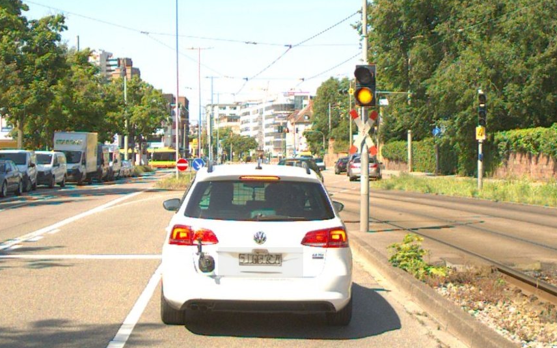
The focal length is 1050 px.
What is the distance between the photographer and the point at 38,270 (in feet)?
46.6

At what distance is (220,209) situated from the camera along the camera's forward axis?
900 cm

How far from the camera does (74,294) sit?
38.5ft

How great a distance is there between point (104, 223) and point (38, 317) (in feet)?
47.4

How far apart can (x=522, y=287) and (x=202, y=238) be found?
202 inches

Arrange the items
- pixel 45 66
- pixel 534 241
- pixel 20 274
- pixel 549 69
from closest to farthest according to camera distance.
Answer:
pixel 20 274 → pixel 534 241 → pixel 549 69 → pixel 45 66

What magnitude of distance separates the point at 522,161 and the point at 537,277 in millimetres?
41907

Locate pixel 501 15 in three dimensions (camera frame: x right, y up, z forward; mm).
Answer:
(13540, 9170, 64075)

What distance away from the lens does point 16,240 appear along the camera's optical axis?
19.4 m

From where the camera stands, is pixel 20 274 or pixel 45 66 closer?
pixel 20 274

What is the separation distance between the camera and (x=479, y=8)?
194 feet

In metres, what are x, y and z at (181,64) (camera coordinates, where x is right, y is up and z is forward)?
(-5.11, 5.47, 55.05)

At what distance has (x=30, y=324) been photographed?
379 inches

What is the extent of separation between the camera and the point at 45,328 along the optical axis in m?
9.38

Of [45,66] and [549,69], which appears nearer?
[549,69]

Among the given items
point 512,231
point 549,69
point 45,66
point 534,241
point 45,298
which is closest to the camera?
point 45,298

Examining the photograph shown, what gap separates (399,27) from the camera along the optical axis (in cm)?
6636

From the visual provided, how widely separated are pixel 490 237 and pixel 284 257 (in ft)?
33.0

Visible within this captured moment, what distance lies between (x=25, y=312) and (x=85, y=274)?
141 inches

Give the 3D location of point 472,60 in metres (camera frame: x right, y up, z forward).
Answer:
(10.83, 6.01, 58.78)

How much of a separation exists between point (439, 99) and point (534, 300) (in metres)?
48.2

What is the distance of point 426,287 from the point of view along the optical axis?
11.7 metres

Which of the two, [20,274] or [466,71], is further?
[466,71]
